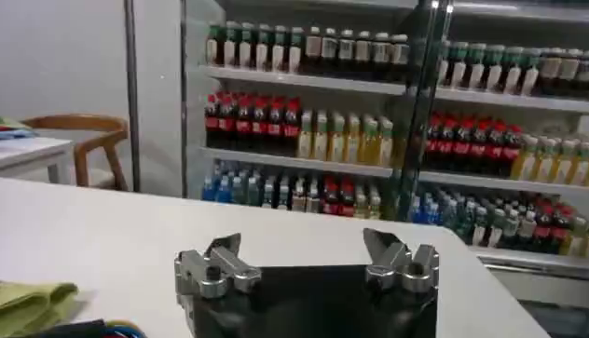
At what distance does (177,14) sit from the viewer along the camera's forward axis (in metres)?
1.84

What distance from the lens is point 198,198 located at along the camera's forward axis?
5.061 ft

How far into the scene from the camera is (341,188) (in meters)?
1.43

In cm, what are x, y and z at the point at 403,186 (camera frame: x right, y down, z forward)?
(45.5, 7.5, 128.8)

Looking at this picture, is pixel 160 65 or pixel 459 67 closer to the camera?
pixel 459 67

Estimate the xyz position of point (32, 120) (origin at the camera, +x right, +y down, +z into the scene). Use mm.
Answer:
(-1413, -260, 1662)

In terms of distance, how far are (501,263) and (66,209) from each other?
1590 millimetres

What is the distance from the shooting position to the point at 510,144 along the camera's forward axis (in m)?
1.32

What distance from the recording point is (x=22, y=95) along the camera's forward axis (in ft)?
6.81

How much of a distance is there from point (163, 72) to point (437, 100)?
1.60 meters

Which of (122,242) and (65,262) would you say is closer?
(65,262)

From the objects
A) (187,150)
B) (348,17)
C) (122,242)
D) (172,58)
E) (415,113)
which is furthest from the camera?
(172,58)

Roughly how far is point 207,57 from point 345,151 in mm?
734

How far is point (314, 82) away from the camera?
129.9 centimetres

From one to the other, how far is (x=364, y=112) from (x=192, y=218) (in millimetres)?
1272

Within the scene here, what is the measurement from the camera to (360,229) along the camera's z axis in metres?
0.63

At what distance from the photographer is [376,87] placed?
4.234ft

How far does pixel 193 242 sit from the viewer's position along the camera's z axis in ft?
1.73

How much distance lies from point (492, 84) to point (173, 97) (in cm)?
173.4

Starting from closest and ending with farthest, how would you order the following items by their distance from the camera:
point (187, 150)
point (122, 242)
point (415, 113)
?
point (122, 242), point (415, 113), point (187, 150)

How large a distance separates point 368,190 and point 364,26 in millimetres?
821

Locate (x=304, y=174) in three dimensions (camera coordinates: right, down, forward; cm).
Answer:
(5.2, 3.0, 162.1)

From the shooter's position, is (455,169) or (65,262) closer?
(65,262)
